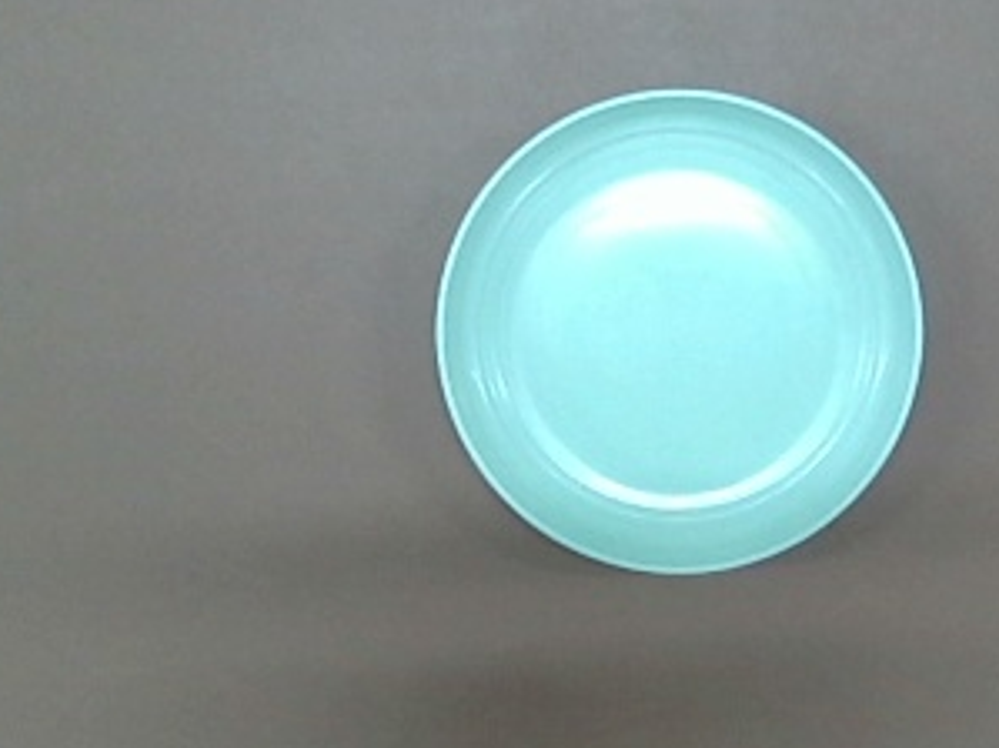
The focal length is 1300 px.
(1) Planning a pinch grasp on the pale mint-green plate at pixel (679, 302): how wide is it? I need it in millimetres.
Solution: roughly 196 millimetres
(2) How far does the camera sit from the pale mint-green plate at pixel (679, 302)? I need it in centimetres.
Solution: roughly 54.6 centimetres
